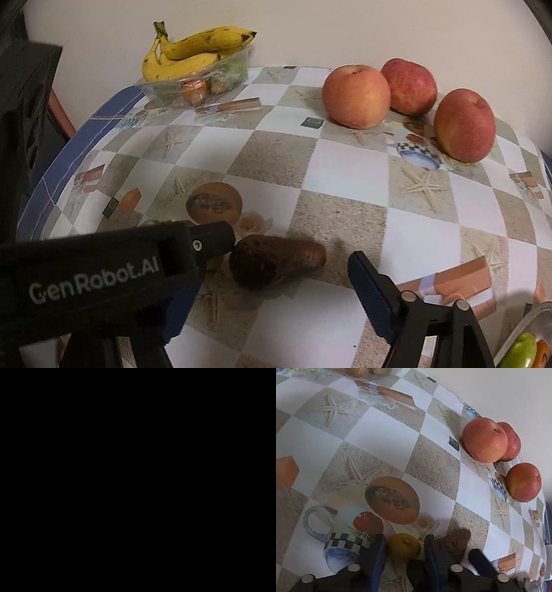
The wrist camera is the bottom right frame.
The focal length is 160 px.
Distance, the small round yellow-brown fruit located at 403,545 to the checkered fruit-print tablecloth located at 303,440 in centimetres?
About 12.6 cm.
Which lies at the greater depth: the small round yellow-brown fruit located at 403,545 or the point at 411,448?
My answer is the point at 411,448.
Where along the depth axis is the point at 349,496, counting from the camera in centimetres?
Its depth is about 11.9 cm.
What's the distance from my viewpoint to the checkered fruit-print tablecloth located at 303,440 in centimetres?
That's 11.3 cm.
